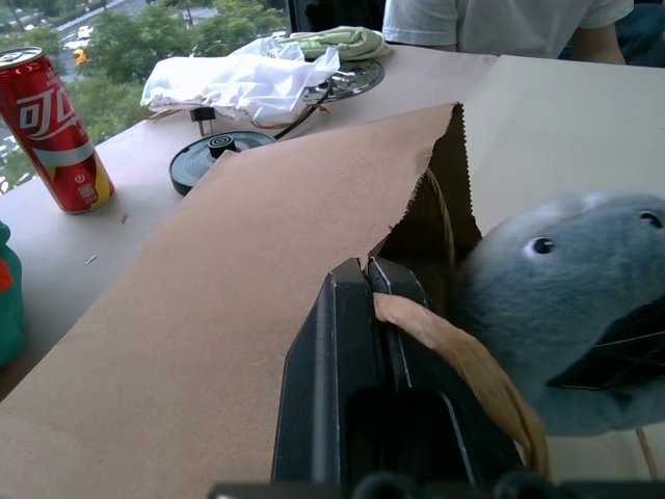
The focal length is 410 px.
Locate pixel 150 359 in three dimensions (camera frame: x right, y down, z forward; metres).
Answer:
(-0.061, 0.036, 0.138)

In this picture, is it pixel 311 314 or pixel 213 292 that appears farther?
pixel 213 292

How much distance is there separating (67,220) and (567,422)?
17.13 inches

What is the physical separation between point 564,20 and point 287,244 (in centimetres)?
86.0

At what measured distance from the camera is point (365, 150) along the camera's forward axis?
0.171 metres

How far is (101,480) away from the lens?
4.40 inches

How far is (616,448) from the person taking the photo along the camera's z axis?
0.198 m

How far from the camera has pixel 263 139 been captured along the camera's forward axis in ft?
1.500

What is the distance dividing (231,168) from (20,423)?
169 millimetres

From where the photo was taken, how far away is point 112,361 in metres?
0.147

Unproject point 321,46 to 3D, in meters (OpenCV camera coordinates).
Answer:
(-0.013, -0.322, 0.630)

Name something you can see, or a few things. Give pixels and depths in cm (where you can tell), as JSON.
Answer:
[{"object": "red soda can", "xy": [52, 131], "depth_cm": 36.0}, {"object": "white plastic bag", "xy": [243, 77], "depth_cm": 51.0}, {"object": "black round disc", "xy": [218, 156]}, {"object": "grey-blue plush toy", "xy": [561, 301], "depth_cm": 11.1}, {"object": "white shirt", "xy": [500, 20], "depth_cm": 74.8}]

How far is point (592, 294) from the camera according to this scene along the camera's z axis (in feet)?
0.355

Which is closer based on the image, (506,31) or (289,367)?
(289,367)

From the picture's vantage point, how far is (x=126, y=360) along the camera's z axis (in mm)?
144

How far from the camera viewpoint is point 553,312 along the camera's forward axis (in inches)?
4.41

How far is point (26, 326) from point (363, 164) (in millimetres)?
277
